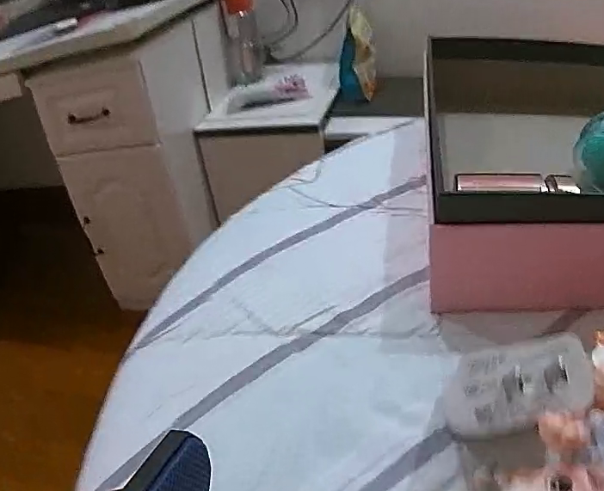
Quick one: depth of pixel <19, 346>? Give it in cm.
Approx. 135.0 centimeters.
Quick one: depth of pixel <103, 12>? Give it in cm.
Approx. 110.5 centimeters.
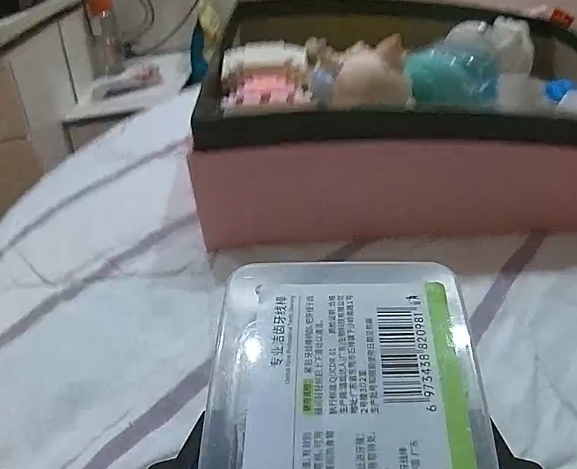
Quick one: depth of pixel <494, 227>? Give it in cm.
Approx. 18.6 centimeters.
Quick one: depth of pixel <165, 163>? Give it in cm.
Approx. 24.0 centimeters.
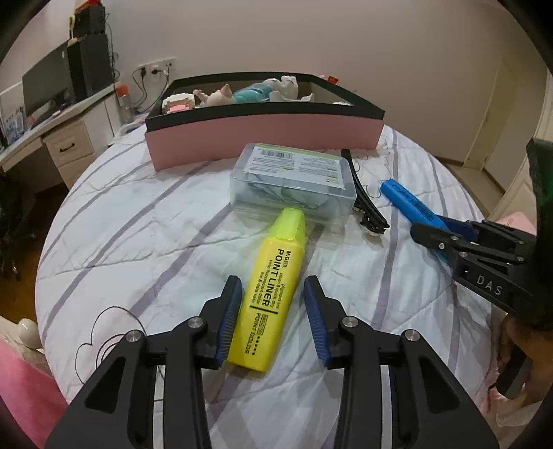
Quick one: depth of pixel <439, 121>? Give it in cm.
Approx. 151.4 centimeters.
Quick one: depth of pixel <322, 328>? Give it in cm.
Approx. 7.6 centimeters.
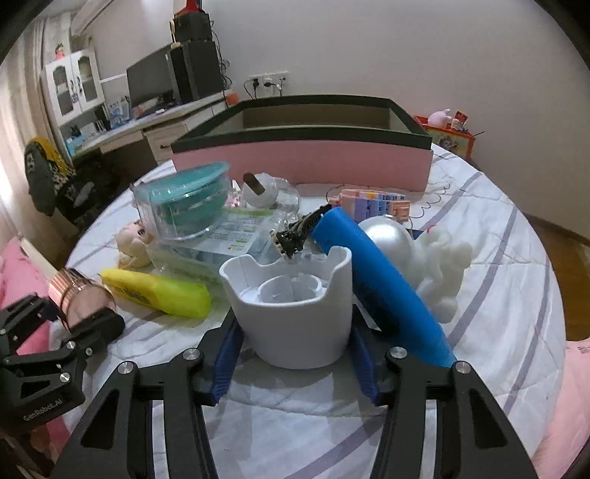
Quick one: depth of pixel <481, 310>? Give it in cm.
Approx. 10.2 centimeters.
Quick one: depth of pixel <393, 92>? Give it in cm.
Approx. 103.1 centimeters.
